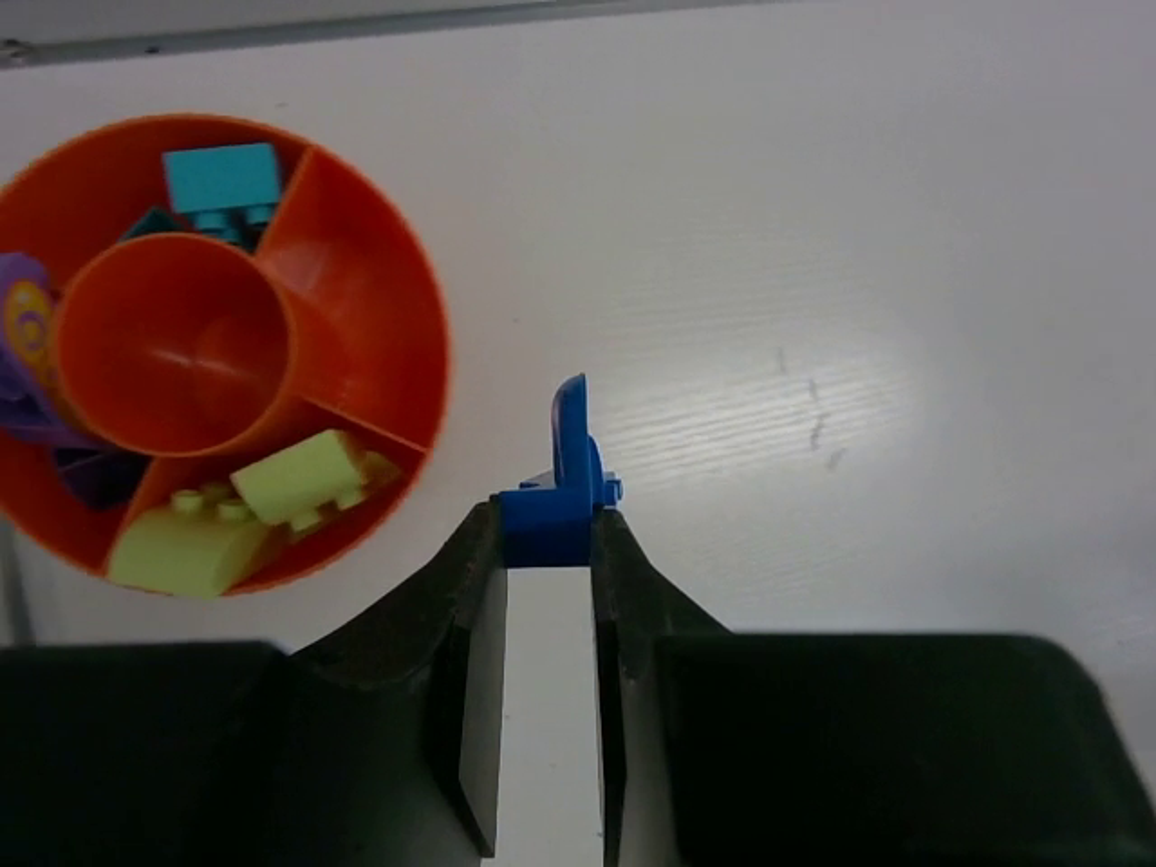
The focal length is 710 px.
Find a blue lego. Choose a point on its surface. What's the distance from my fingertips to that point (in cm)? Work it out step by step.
Where the fingertips would meet: pixel (552, 522), depth ≈ 14.9 cm
Blue lego: pixel (226, 188), depth ≈ 22.0 cm
Forward = object depth − fingertip depth = 22.0 − 14.9 = 7.1 cm
Right of the fingertips ≈ -10.5 cm
Down from the fingertips ≈ -9.5 cm
Total distance = √(forward² + right² + down²) = √(7.1² + (-10.5)² + (-9.5)²) = 15.8 cm
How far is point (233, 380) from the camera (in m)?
0.29
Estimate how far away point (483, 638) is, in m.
0.08
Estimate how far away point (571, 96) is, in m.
0.33
